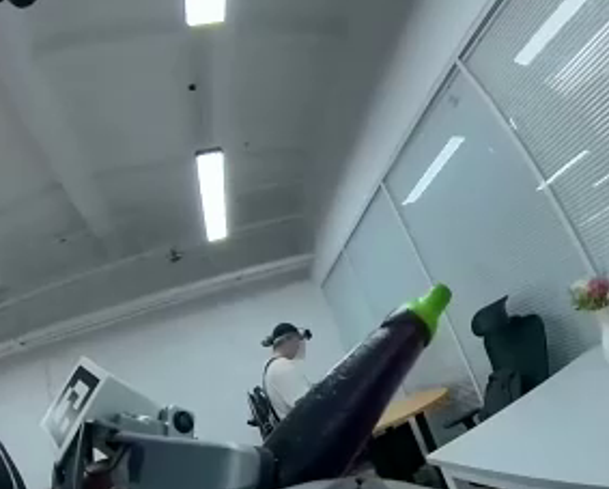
Prompt: Ranking point <330, 291> and point <106, 95> by distance from the camera, which comes out farther?
Response: point <330, 291>

Prompt: closer one? point <369, 281> / point <153, 173>
Response: point <369, 281>

Prompt: Judge whether point <199, 378> lies more than 800 centimetres away from the camera. Write 1 for yes and 0 for no.
Response: 0

Prompt: Depth of point <115, 317> from the viewer? (Unit: cm) A rough figure will do. Spell it out.
Response: four hundred four centimetres

